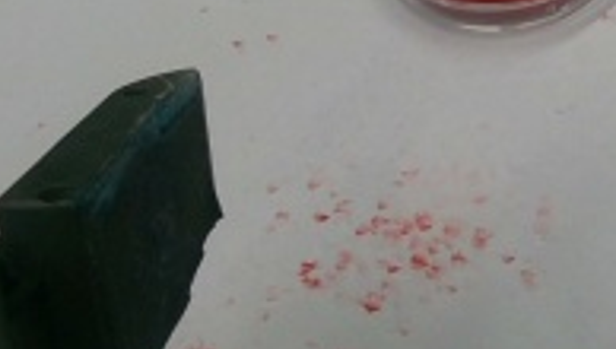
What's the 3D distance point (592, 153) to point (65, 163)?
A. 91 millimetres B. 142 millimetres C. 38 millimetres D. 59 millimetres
B

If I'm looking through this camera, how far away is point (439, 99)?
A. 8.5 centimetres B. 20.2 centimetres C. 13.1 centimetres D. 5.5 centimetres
B

